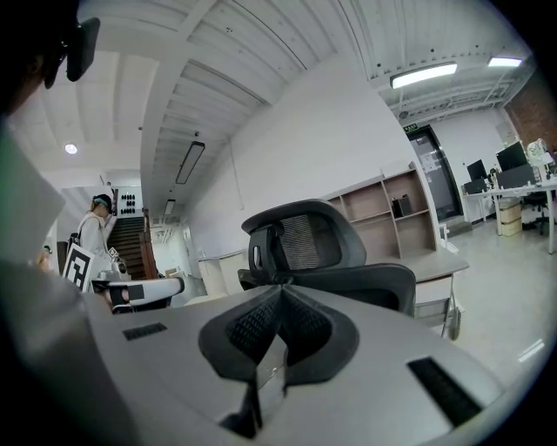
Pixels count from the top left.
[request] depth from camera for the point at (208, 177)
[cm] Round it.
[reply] 223 cm
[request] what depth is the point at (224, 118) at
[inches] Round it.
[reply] 56 in
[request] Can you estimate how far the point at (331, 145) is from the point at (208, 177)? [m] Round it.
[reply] 2.22 m
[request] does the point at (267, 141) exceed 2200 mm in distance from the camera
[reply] no
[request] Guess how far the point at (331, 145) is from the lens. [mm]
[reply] 971 mm
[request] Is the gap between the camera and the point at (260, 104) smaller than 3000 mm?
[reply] yes
